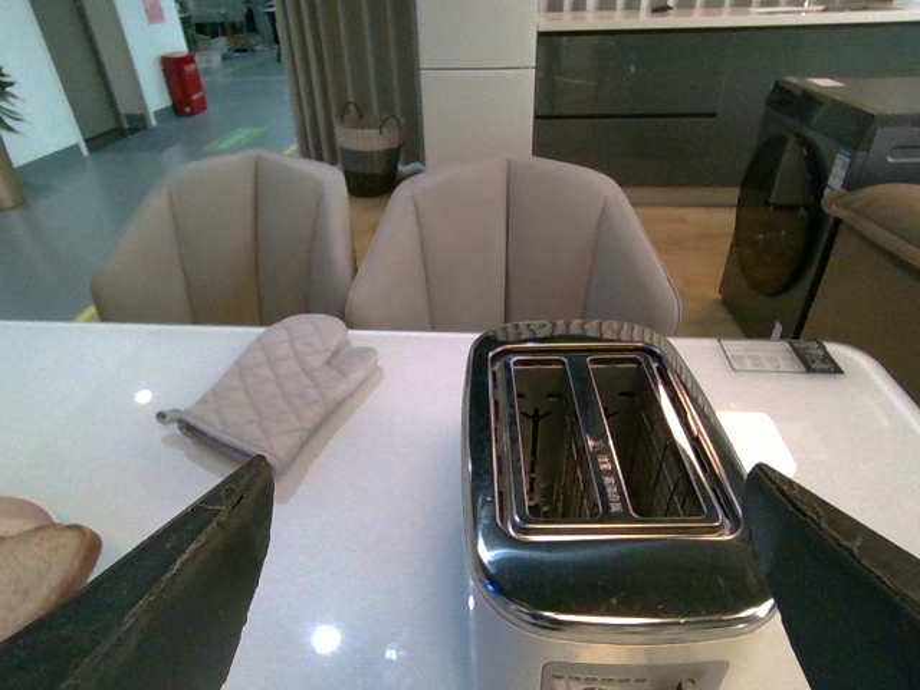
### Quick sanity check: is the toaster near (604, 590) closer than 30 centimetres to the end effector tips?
Yes

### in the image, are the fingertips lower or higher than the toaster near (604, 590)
Higher

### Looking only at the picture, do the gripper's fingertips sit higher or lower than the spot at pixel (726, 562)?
Higher

